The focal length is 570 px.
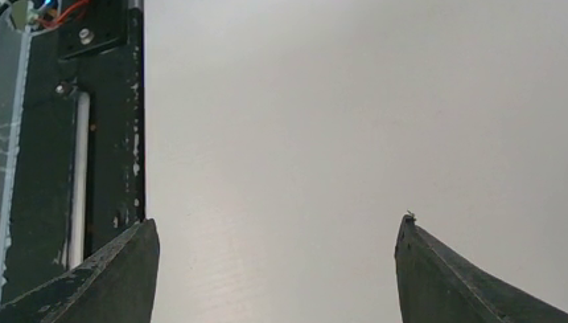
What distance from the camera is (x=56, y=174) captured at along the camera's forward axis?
47.8cm

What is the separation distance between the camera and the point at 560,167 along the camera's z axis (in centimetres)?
36.1

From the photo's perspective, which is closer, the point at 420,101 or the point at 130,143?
the point at 420,101

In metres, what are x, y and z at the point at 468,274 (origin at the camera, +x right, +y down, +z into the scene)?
(0.035, 0.022, 0.108)

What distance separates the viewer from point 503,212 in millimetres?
359

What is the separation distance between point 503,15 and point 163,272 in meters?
0.314

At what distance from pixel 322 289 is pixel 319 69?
0.574ft

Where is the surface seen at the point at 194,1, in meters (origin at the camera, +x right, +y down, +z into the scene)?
(-0.082, -0.147, 0.528)

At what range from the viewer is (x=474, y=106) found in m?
0.397

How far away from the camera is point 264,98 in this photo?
45.5 cm

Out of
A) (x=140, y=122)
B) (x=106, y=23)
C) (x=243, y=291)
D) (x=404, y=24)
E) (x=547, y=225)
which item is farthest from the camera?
(x=106, y=23)

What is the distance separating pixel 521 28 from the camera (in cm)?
41.4

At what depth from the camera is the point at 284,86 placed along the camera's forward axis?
0.454m

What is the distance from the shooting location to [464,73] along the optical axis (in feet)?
1.351

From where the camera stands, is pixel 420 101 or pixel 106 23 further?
pixel 106 23

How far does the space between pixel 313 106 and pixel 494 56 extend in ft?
0.446

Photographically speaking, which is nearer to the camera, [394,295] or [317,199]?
[394,295]

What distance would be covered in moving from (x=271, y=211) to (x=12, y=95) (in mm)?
296

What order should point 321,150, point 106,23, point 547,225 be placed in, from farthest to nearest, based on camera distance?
point 106,23 → point 321,150 → point 547,225

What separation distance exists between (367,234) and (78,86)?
30.5 cm

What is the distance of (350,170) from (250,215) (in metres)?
0.079

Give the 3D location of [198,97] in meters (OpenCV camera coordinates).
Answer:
(-0.071, -0.053, 0.475)

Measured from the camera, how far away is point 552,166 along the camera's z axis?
14.30 inches
